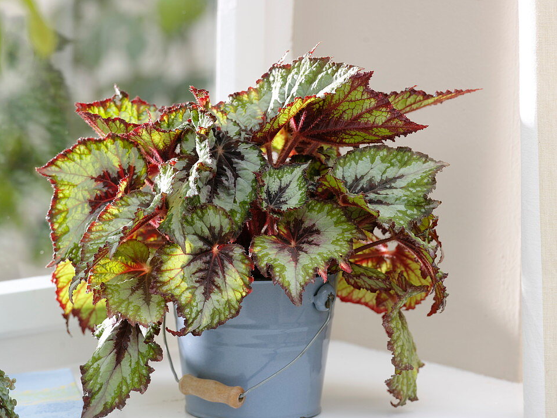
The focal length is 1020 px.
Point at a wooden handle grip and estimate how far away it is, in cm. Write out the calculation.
Pixel: (211, 391)
Edge pixels: (179, 382), (244, 400)
Span in the image = √((244 - 179)² + (400 - 382)²) = 67 px
Real span ≈ 6.1 cm
Depth = focal length · real span / span in the image = 1020 · 6.1 / 67 = 92.9 cm
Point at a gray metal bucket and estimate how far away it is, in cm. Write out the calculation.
Pixel: (265, 356)
Edge pixels: (191, 414), (334, 286)
Span in the image = √((334 - 191)² + (414 - 286)²) = 192 px
Real span ≈ 17.5 cm
Depth = focal length · real span / span in the image = 1020 · 17.5 / 192 = 93.0 cm
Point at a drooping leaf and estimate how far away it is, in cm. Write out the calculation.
Pixel: (346, 117)
Edge pixels: (254, 135), (424, 126)
Span in the image = √((424 - 254)² + (135 - 126)²) = 170 px
Real span ≈ 15.0 cm
Depth = focal length · real span / span in the image = 1020 · 15.0 / 170 = 90.0 cm
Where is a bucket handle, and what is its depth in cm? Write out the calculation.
Pixel: (239, 392)
Edge pixels: (184, 394), (332, 304)
Span in the image = √((332 - 184)² + (394 - 304)²) = 173 px
Real span ≈ 15.7 cm
Depth = focal length · real span / span in the image = 1020 · 15.7 / 173 = 92.6 cm
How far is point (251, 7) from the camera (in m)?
1.27
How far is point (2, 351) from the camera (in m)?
1.14
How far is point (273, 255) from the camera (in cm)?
86.6
